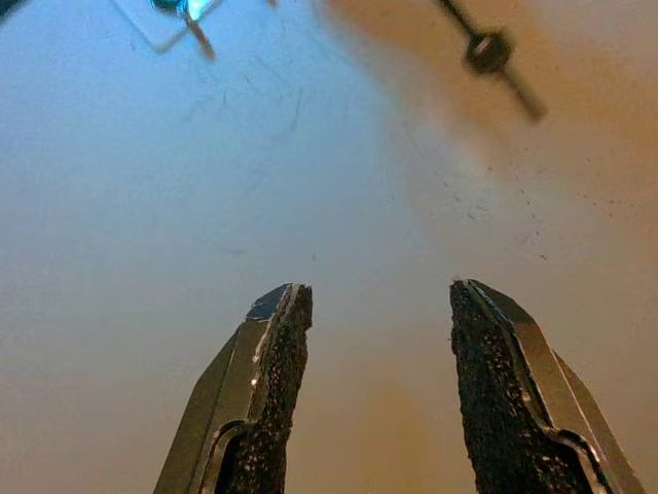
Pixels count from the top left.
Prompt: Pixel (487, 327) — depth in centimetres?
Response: 8.6 cm

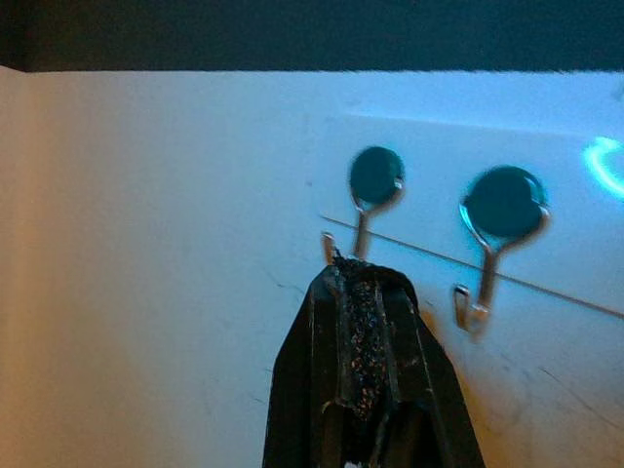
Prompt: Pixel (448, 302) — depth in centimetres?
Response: 12.2 cm

